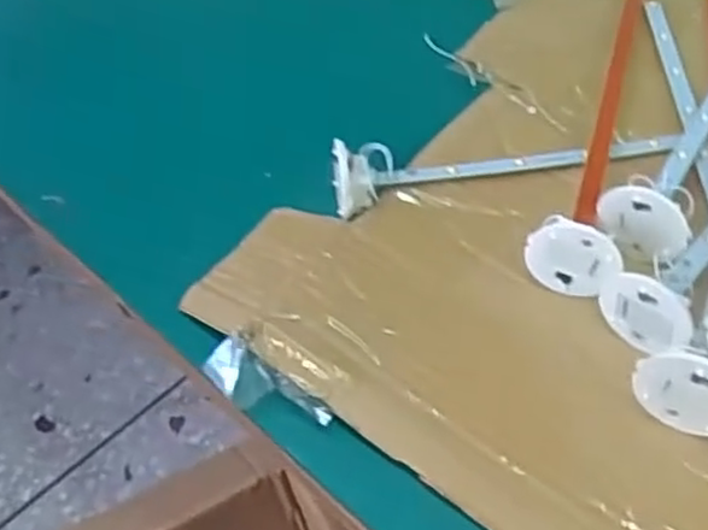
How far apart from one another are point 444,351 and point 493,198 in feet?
0.30

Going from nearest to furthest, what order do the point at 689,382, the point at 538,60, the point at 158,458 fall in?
1. the point at 689,382
2. the point at 538,60
3. the point at 158,458

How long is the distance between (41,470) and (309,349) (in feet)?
3.31

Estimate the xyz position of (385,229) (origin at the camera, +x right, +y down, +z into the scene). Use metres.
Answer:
(0.015, -0.017, 0.376)

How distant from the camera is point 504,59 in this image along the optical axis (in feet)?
1.47

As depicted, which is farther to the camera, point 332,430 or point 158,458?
point 158,458

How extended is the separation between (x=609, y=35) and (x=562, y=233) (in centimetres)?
17.7

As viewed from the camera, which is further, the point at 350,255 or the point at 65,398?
the point at 65,398

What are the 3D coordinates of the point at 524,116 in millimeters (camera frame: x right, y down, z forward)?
(87, -77, 411)

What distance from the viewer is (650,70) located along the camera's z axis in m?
0.43

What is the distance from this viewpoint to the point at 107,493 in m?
1.18

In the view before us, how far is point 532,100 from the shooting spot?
41.9 cm

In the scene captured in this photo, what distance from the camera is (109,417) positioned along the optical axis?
1.26 meters

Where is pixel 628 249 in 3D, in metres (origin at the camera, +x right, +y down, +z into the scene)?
(0.120, -0.007, 0.353)

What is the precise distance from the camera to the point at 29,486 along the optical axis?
1193 mm

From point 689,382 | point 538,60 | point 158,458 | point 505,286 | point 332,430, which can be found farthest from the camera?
point 158,458

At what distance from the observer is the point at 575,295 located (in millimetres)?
346

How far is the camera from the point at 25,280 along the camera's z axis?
4.737ft

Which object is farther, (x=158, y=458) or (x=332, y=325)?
(x=158, y=458)

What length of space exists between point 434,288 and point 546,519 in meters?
0.11

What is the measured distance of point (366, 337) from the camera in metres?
0.34

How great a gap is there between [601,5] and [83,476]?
1.01m

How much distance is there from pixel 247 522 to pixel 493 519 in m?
0.63
